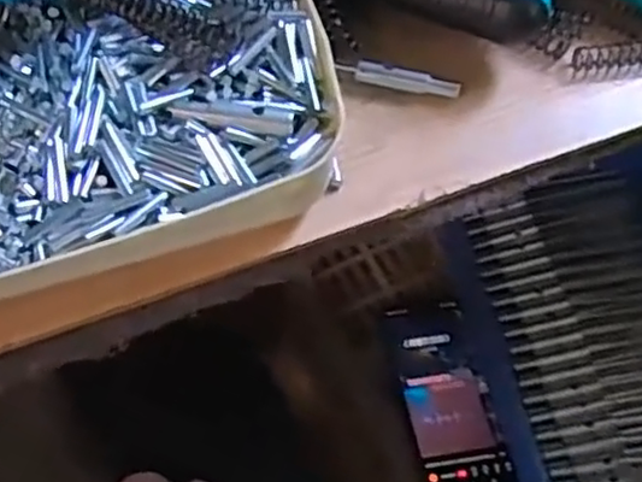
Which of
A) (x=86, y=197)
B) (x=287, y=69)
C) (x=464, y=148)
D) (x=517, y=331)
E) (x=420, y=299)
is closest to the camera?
(x=86, y=197)

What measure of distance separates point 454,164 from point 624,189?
29.8 cm

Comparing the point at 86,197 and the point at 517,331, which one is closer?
the point at 86,197

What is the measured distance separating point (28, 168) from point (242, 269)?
4.07 inches

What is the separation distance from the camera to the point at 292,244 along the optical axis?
350mm

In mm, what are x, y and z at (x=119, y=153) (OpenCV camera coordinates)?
(-82, -36, 306)

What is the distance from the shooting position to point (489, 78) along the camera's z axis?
39.4cm

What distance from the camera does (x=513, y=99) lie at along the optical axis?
38.5cm

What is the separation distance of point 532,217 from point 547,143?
0.247 m

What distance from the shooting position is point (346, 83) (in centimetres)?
38.5

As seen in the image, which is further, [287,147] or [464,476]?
[464,476]

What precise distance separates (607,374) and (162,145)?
376 millimetres

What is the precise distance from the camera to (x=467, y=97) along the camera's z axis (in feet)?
1.268

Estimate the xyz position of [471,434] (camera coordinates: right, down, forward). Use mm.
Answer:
(119, 154, 637)

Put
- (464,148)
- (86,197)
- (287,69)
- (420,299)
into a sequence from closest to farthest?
(86,197)
(287,69)
(464,148)
(420,299)

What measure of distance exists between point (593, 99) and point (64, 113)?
25.2cm

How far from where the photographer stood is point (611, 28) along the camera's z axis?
40.9 centimetres

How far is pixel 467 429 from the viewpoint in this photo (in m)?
0.638

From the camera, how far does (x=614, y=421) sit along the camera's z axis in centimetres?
53.9

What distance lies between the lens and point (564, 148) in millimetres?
374

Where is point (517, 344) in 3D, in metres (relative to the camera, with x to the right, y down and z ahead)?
(0.141, 0.075, 0.583)

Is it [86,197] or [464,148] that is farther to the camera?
[464,148]

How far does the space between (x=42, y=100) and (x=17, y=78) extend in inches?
0.69
